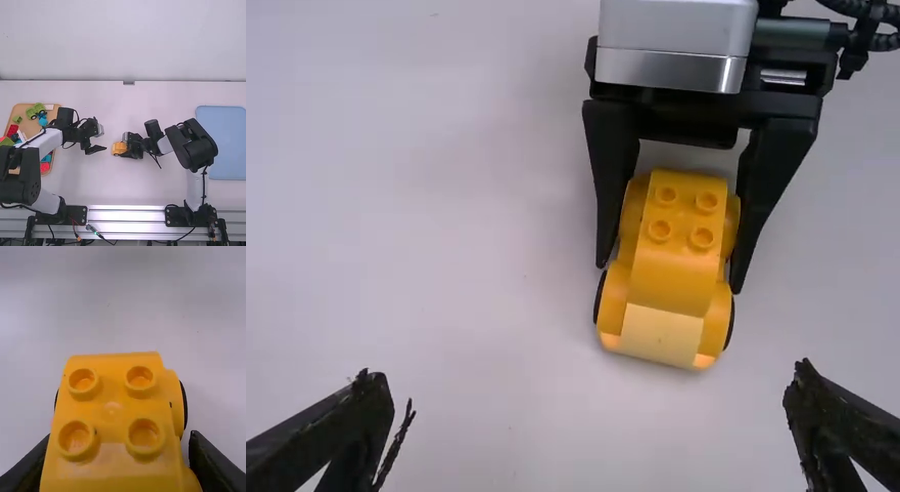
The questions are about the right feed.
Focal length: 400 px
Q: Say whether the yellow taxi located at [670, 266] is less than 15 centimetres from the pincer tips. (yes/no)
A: yes
